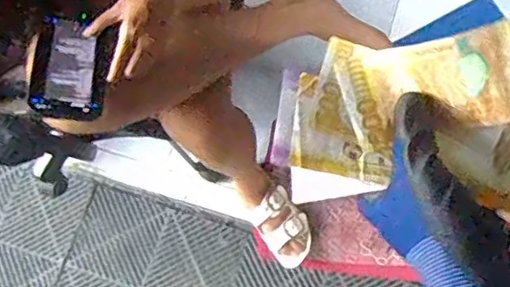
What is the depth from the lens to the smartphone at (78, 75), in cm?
69.6
